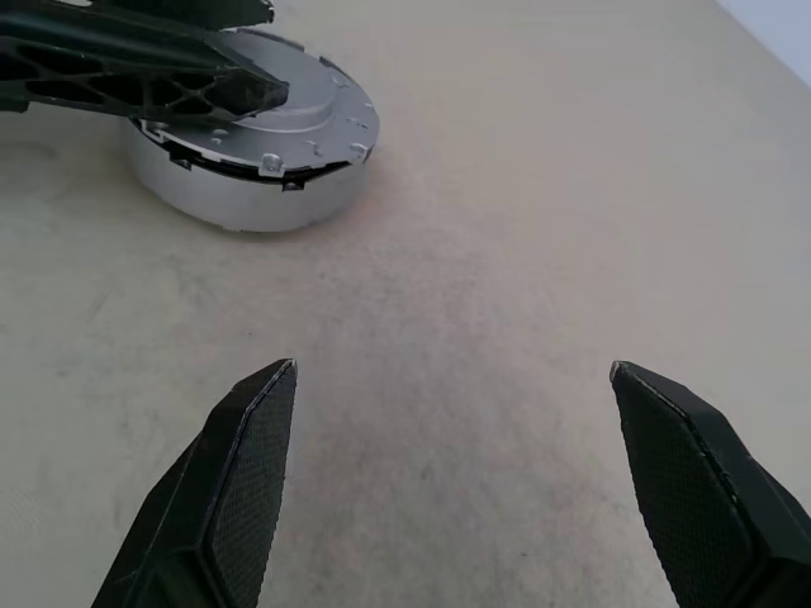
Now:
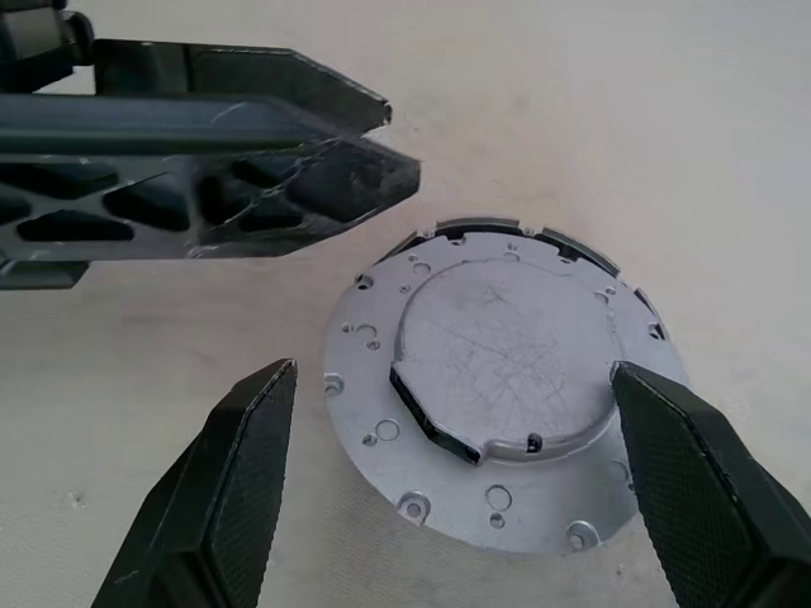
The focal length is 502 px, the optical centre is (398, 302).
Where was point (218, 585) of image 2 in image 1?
on the gripper
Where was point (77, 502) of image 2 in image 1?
out of view
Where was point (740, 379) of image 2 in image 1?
[431, 181]
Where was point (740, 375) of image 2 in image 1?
[432, 179]
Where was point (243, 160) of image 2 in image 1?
on the gripper
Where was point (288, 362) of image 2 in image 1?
on the gripper
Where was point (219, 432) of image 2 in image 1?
on the gripper
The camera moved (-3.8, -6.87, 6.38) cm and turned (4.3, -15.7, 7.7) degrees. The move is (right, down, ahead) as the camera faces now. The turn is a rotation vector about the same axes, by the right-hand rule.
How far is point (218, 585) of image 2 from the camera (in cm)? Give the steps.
Match in image 1: it moves with the camera, so can't triangulate
Depth ≈ 6.2 cm
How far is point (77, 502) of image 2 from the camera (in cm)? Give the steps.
Match in image 1: out of view, so can't triangulate
Depth ≈ 13.6 cm
